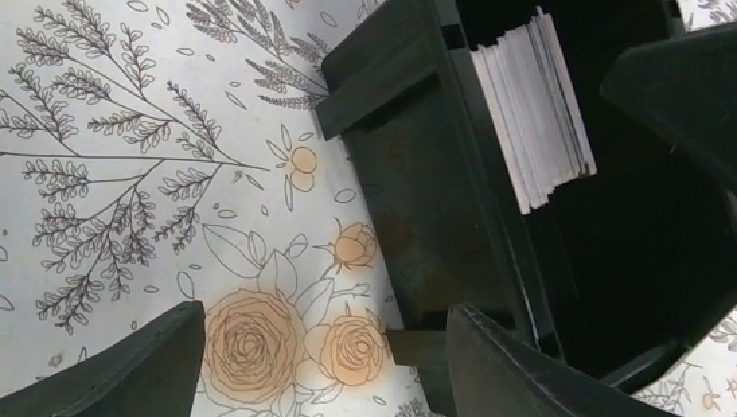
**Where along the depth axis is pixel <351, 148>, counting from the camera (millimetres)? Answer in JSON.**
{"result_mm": 226}

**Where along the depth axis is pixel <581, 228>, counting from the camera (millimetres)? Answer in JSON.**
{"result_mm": 269}

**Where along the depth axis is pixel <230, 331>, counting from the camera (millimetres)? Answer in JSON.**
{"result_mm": 193}

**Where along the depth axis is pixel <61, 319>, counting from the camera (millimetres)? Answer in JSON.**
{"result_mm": 167}

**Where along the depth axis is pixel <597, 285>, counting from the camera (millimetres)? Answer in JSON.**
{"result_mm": 269}

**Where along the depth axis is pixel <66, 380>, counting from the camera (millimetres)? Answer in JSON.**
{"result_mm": 89}

